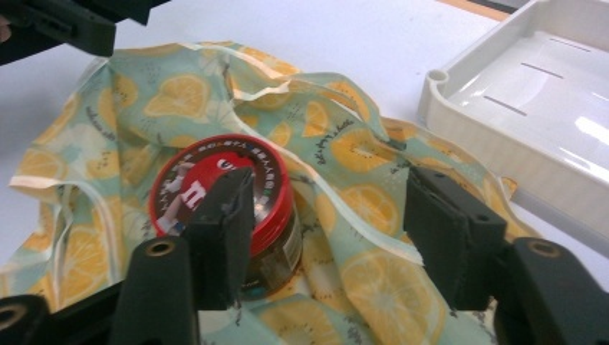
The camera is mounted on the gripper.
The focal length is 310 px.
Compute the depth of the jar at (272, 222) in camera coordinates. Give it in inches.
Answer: 5.1 inches.
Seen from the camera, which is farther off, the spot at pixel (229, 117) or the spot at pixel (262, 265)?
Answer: The spot at pixel (229, 117) lies farther out.
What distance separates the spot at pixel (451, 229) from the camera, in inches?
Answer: The depth is 2.9 inches.
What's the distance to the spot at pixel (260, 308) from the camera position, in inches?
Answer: 6.4 inches.
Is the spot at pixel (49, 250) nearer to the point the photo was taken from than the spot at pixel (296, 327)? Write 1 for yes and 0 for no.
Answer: 0
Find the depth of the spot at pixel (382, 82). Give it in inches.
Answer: I'd estimate 11.4 inches.
